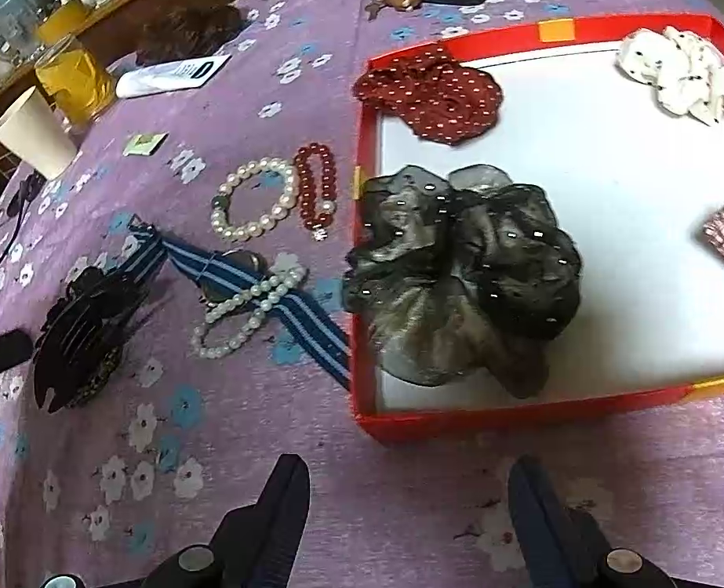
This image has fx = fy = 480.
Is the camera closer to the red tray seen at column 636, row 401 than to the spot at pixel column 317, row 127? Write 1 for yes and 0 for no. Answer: 1
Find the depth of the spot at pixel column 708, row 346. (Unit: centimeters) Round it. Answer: 17
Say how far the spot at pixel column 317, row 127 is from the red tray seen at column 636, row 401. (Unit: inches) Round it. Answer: 11
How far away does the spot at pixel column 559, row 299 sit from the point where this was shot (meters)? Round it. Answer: 0.17
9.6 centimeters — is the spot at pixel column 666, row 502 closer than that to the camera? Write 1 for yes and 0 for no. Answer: 0
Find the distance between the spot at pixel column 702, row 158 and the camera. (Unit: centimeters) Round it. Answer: 21
